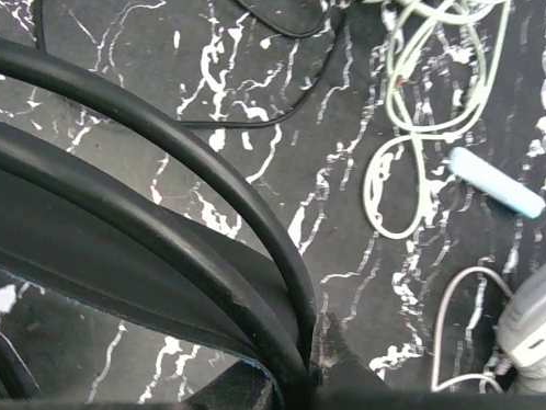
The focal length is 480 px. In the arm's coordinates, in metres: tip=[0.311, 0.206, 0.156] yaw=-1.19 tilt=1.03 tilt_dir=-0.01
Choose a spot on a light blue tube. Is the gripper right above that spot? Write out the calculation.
Light blue tube: pixel (470, 168)
Going straight down, the gripper lands at: (176, 308)
Error right in the picture ≈ 0.249 m
Error up in the picture ≈ 0.113 m
Picture right, in the arm's axes = (cos(yaw), sin(yaw)) = (cos(-1.19), sin(-1.19)) = (0.372, -0.928)
Picture up, in the arm's axes = (-sin(yaw), cos(yaw)) = (0.928, 0.372)
Move = error right * picture right + error up * picture up = 0.249 * (0.372, -0.928) + 0.113 * (0.928, 0.372) = (0.197, -0.189) m
New position = tip + move = (0.311, 0.206) + (0.197, -0.189) = (0.508, 0.017) m
Distance to move = sqrt(0.197^2 + (-0.189)^2) = 0.273 m
Lined up (within 0.02 m)? 0.273 >= 0.02, so no
